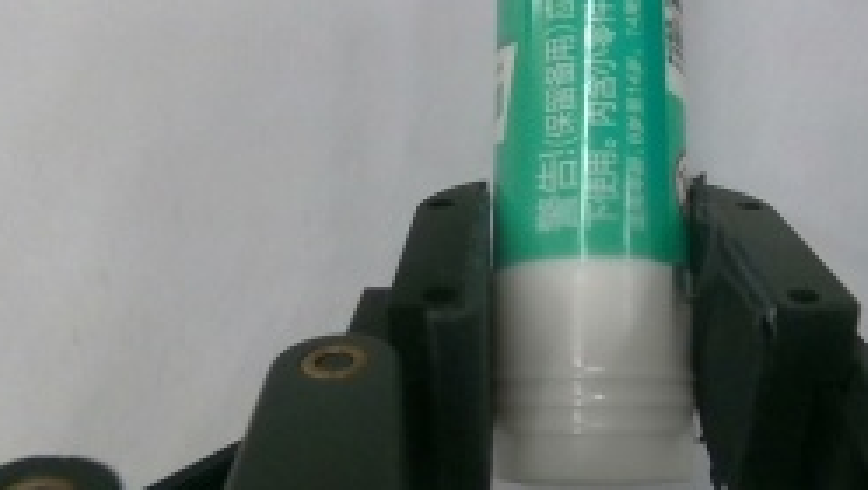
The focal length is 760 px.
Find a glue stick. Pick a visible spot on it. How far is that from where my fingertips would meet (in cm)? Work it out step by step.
Where the fingertips would meet: pixel (568, 289), depth ≈ 10.8 cm
Glue stick: pixel (593, 400), depth ≈ 8.6 cm
Forward = object depth - fingertip depth = 8.6 - 10.8 = -2.2 cm
Right of the fingertips ≈ 0.2 cm
Down from the fingertips ≈ 1.4 cm
Distance = √(forward² + right² + down²) = √((-2.2)² + 0.2² + 1.4²) = 2.6 cm
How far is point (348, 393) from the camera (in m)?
0.073
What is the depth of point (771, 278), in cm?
8.1
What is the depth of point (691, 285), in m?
0.095
